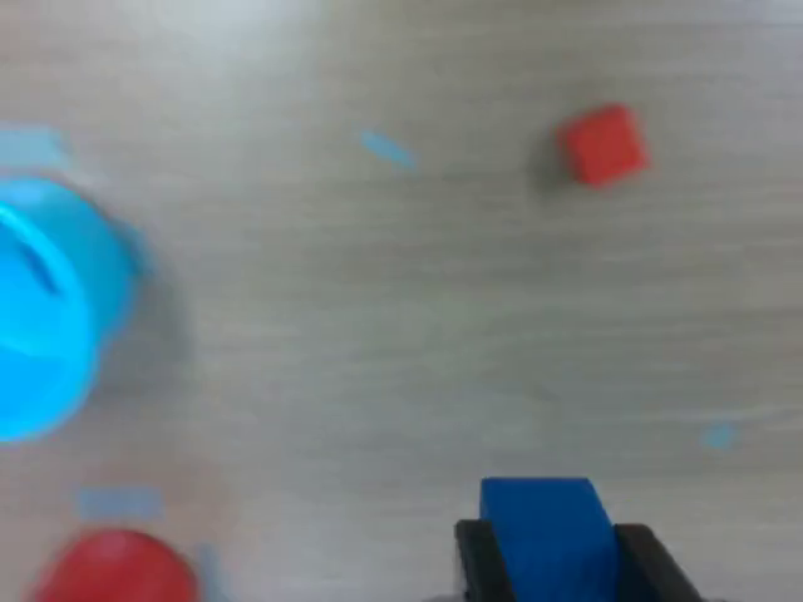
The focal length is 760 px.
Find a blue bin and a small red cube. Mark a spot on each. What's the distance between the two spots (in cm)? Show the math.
Blue bin: at (68, 276), depth: about 28.5 cm
Small red cube: at (604, 143), depth: about 31.1 cm
Gap in the image plane: about 21.2 cm
Depth gap = 31.1 - 28.5 = 2.6 cm
Total distance = sqrt(gap in the image plane^2 + depth gap^2) = sqrt(21.2^2 + 2.6^2) = 21.4 cm
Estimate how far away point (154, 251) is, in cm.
35.5
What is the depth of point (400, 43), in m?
0.325
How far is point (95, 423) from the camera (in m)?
0.383
